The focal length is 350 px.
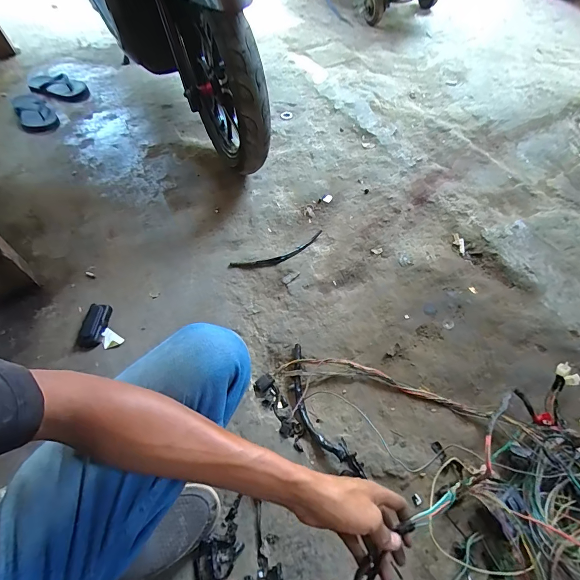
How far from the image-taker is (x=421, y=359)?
791 millimetres

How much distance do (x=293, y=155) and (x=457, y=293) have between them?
694 millimetres

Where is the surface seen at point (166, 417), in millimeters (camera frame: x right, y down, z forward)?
(-123, 127, 346)

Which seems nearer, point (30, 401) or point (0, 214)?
point (30, 401)

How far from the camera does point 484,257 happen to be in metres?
0.939

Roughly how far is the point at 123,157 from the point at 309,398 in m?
1.009

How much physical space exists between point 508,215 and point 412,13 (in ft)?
4.436

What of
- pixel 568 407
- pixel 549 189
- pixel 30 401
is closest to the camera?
pixel 30 401

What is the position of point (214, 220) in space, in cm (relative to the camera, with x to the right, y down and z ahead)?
(-22.3, -20.5, 103.1)

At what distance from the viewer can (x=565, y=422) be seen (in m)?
0.680

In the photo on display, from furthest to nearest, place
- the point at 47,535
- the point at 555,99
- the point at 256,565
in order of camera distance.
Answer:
the point at 555,99, the point at 256,565, the point at 47,535

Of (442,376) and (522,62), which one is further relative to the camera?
(522,62)

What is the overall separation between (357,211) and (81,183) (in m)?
0.902

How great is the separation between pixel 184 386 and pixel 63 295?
2.218 ft

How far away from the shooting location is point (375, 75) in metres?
1.453

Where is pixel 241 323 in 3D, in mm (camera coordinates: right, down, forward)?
(-115, 80, 830)

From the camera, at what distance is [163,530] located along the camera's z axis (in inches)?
22.21

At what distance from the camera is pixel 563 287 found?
0.862 metres

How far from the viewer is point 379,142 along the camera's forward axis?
3.929ft

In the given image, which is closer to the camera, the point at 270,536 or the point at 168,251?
the point at 270,536

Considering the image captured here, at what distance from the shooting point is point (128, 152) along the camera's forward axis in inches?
46.95

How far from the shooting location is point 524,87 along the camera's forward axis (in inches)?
54.68

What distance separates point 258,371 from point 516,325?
613 mm
